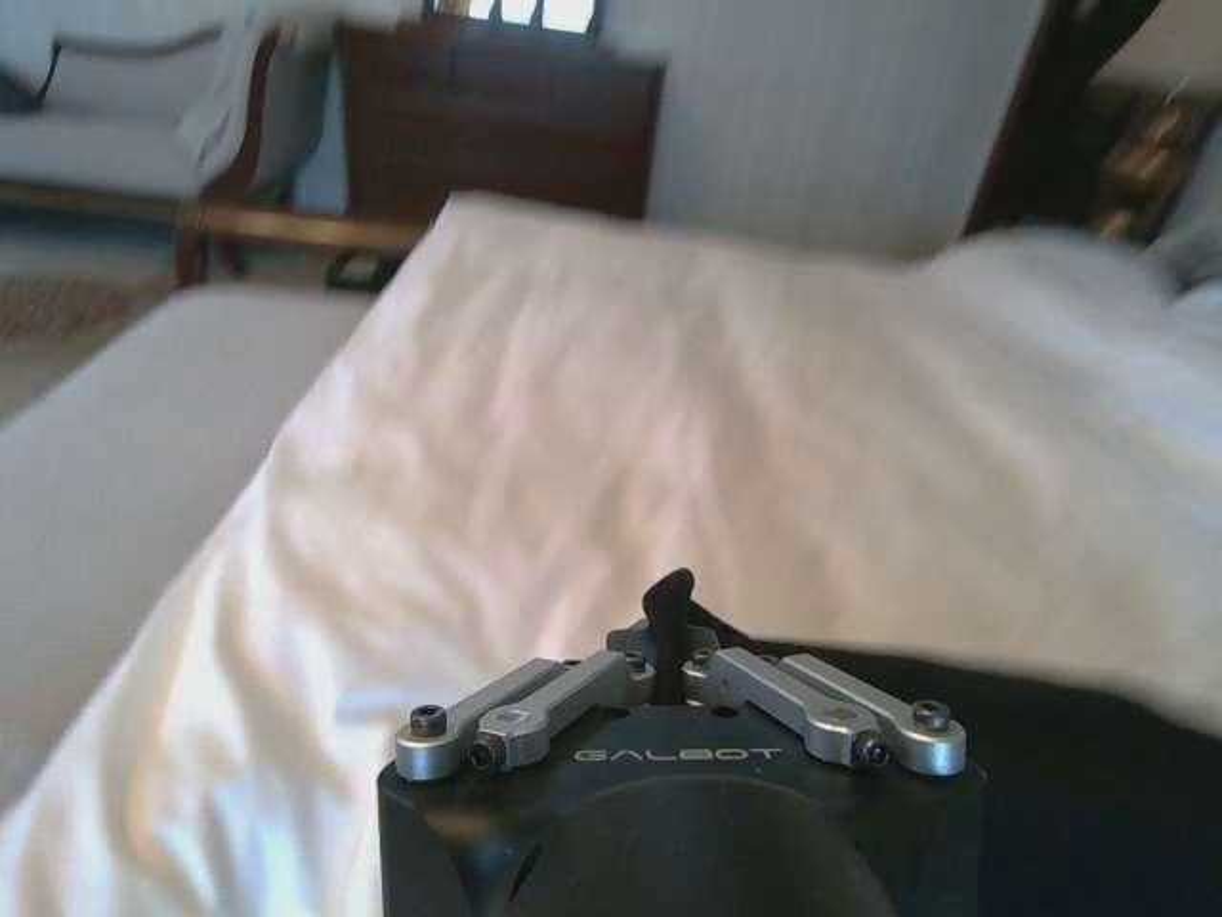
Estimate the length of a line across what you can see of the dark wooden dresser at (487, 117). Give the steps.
Physical size ≈ 107.3 cm
Edges: (345, 120), (655, 115)
Size in pixels = √((655 − 345)² + (120 − 115)²) = 310 px
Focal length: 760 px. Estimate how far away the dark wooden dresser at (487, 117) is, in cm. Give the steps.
Distance = focal length × physical size / size in pixels = 760 × 107.3 / 310 = 263.1 cm
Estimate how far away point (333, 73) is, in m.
2.602
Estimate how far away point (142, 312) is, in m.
2.258
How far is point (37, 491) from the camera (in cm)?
84.9
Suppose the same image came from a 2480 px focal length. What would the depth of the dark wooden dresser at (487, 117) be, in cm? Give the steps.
Distance = focal length × physical size / size in pixels = 2480 × 107.3 / 310 = 858.4 cm
